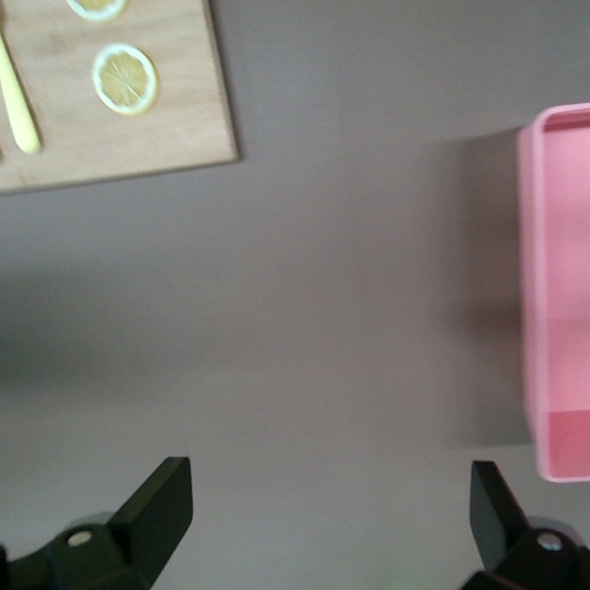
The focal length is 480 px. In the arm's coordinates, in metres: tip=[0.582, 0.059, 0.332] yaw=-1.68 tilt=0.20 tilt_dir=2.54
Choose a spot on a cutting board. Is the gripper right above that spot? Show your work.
Cutting board: at (91, 141)
Going straight down, the gripper lands at: (383, 261)
Gap right in the image ≈ -0.280 m
Gap up in the image ≈ 0.121 m
Image right, in the arm's axes = (cos(yaw), sin(yaw)) = (cos(-1.68), sin(-1.68)) = (-0.109, -0.994)
Image up, in the arm's axes = (-sin(yaw), cos(yaw)) = (0.994, -0.109)
Move = gap right × image right + gap up × image up = -0.280 × (-0.109, -0.994) + 0.121 × (0.994, -0.109) = (0.151, 0.265) m
New position = tip + move = (0.582, 0.059) + (0.151, 0.265) = (0.733, 0.324) m
Distance to move = √(0.151² + 0.265²) = 0.305 m
Lined up (within 0.02 m)? 0.305 ≥ 0.02, so no
